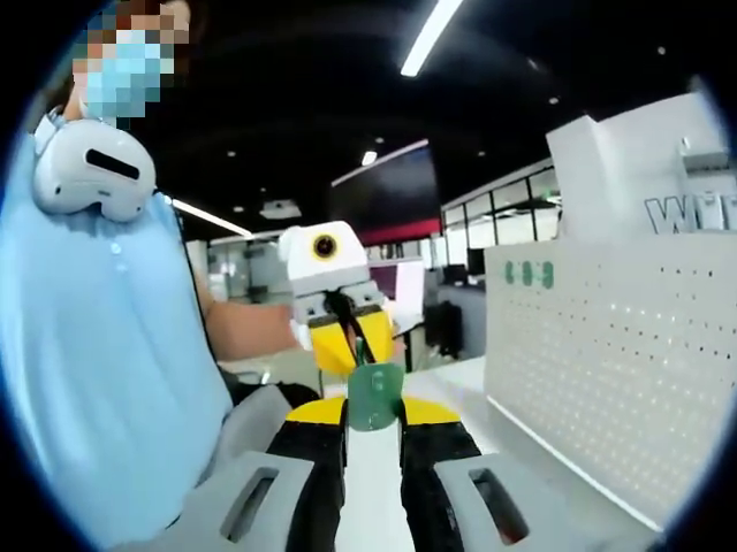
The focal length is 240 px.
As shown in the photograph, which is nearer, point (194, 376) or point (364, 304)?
point (364, 304)

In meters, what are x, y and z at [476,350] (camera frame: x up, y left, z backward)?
(-0.671, -1.021, -2.229)

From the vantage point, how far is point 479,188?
4.02 meters

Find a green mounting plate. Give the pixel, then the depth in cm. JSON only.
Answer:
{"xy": [374, 397], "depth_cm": 9.8}

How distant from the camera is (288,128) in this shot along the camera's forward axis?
6.813ft

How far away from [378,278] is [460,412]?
2.280 ft

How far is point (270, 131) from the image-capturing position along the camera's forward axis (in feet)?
6.78

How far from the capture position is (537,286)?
34.7 cm

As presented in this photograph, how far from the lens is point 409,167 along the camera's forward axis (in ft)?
2.52

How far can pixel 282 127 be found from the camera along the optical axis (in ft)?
6.69

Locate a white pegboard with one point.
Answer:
(610,368)

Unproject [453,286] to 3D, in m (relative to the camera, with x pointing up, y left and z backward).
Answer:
(-0.043, -0.928, -2.763)

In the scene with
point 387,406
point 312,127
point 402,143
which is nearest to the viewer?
point 387,406

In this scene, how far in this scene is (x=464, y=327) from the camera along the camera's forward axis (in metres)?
2.47

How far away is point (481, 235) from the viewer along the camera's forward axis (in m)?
4.66

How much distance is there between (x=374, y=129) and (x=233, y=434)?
2823 millimetres

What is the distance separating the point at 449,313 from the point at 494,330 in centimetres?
230.6

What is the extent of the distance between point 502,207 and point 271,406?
482.5 centimetres

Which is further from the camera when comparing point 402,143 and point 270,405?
point 402,143
